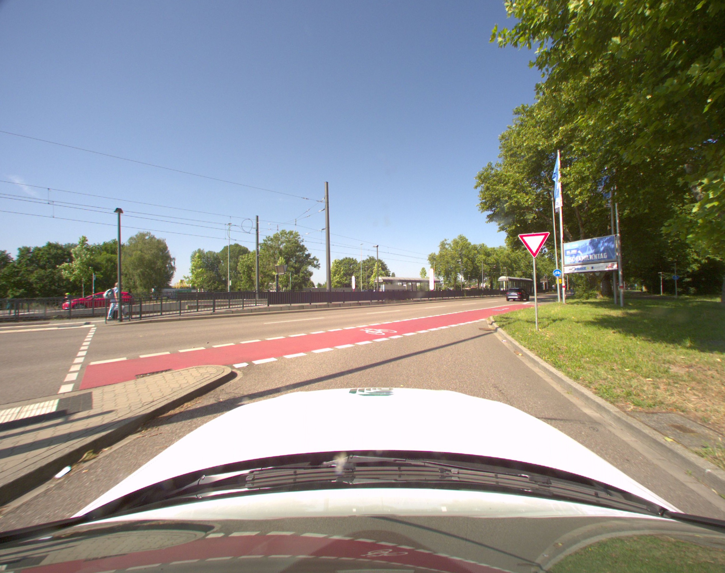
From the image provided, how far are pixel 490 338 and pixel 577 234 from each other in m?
28.5

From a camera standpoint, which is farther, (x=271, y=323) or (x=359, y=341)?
(x=271, y=323)

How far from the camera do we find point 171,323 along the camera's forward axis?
458 inches

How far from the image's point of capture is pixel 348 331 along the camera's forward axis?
970cm

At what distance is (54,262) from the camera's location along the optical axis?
46333 millimetres

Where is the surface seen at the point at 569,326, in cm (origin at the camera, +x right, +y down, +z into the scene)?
(640, 131, 860)

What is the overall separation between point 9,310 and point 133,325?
197 inches

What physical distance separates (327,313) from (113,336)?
9.79 meters

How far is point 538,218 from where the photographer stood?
33512 mm

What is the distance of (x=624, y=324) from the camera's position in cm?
836

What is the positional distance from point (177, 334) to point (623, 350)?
1179cm

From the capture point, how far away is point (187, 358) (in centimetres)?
582

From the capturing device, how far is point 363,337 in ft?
27.1

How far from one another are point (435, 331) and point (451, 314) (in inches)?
261

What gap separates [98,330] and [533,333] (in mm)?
14463

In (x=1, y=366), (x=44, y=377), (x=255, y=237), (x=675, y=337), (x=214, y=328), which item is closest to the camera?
(x=44, y=377)

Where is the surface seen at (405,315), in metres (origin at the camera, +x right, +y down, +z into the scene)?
(2.11, 1.68, 15.24)

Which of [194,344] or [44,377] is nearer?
[44,377]

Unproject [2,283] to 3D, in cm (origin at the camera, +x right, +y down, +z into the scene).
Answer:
(-5593, -21, 4152)

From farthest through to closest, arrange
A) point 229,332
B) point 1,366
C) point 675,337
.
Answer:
point 229,332
point 675,337
point 1,366

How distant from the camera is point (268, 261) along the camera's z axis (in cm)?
6081

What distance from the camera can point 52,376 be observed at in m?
4.64

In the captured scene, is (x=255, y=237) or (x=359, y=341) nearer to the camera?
(x=359, y=341)
